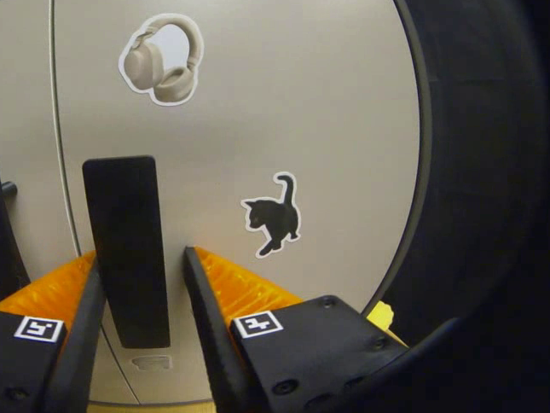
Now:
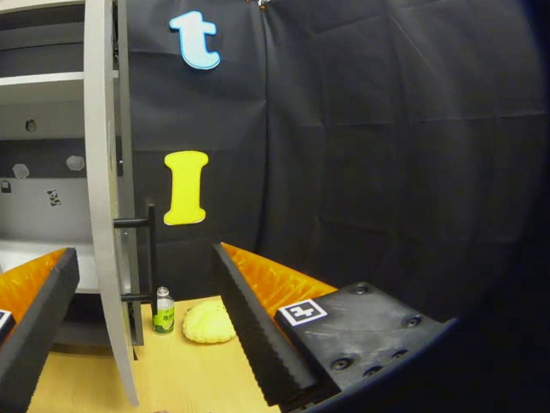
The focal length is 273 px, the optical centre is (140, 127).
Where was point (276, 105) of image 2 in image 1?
hidden
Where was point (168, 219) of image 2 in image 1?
hidden
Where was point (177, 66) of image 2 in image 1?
hidden
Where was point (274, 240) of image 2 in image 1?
hidden
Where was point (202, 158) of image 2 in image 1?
hidden
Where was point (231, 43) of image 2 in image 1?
out of view
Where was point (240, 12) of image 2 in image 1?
out of view
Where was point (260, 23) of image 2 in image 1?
out of view
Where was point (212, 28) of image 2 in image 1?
out of view
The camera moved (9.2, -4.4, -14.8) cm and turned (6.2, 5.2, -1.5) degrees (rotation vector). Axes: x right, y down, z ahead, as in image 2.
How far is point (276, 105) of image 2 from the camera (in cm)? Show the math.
Same point in image 1: hidden, so can't triangulate
Estimated depth ≈ 86.4 cm
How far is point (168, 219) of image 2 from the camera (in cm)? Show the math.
Same point in image 1: hidden, so can't triangulate
Estimated depth ≈ 84.5 cm
